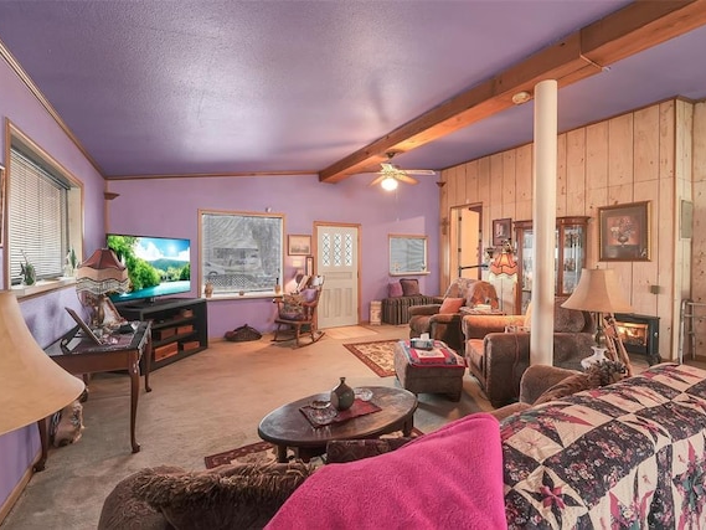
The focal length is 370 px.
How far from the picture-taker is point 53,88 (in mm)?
2389

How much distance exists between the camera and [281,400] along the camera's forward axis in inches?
132

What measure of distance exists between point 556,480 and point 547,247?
2.43 m

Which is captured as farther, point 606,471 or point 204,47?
point 204,47

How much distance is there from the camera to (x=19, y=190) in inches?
105

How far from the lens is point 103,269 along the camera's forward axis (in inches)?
117

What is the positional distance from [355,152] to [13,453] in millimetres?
4461

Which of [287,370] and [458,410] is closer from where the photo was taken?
[458,410]

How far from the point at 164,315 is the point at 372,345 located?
2.76 m

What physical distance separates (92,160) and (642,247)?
643 cm

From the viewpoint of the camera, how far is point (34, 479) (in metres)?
2.25

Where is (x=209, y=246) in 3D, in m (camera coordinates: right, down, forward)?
(-2.26, -0.29, 5.96)

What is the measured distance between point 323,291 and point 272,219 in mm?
1544

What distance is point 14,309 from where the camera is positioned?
0.97 metres

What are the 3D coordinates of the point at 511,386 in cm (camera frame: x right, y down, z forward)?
(133, 102, 310)

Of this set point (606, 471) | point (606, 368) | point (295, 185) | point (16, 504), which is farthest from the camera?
point (295, 185)

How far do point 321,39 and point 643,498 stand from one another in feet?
7.93

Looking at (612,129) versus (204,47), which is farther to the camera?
(612,129)

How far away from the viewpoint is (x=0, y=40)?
73.3 inches

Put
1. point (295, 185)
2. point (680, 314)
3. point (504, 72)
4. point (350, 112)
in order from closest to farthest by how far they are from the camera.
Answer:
point (504, 72), point (350, 112), point (680, 314), point (295, 185)

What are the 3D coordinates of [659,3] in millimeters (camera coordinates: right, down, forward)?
(1687, -1440, 2014)

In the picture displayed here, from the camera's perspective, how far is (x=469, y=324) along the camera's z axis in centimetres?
399

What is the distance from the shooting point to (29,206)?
9.38 feet
